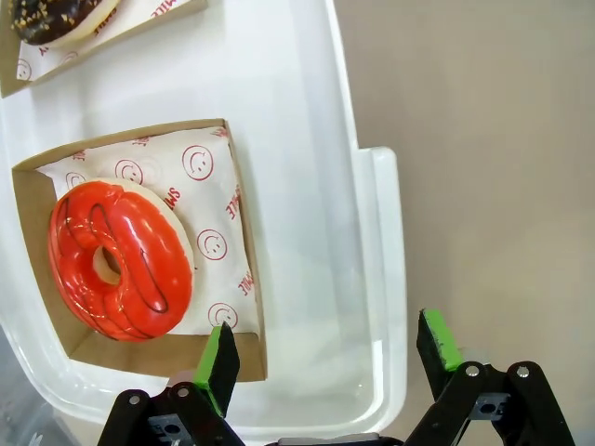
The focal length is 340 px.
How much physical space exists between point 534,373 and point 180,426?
11.9 cm

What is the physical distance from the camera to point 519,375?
86 mm

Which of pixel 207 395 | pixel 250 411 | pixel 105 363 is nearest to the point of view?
pixel 207 395

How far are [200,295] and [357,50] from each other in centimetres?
15.8

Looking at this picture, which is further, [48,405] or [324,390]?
[48,405]

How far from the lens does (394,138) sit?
0.162 meters

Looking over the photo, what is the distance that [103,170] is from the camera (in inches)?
6.69

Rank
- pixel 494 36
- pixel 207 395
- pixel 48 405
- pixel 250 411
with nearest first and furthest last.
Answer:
pixel 207 395
pixel 494 36
pixel 250 411
pixel 48 405

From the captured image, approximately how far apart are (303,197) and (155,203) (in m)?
0.073

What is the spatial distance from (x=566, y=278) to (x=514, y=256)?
5.5cm

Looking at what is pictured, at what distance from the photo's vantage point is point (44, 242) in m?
0.163

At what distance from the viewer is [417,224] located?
17.3 centimetres

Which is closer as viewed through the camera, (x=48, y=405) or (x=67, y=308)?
(x=67, y=308)

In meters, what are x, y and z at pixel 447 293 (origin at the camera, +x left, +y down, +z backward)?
(-0.089, 0.039, -0.183)

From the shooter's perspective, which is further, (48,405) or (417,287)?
(48,405)

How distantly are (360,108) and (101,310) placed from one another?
0.170 metres

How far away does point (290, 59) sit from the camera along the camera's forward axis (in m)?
0.148

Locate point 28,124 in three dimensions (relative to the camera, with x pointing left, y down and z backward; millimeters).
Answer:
(179, -68, -166)

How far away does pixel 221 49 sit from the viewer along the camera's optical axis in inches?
5.86

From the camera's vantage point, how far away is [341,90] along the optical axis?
14.0 cm

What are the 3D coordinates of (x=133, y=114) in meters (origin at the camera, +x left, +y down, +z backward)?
(0.088, -0.061, -0.161)

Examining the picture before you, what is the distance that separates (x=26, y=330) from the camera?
0.675ft

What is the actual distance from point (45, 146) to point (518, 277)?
312 millimetres
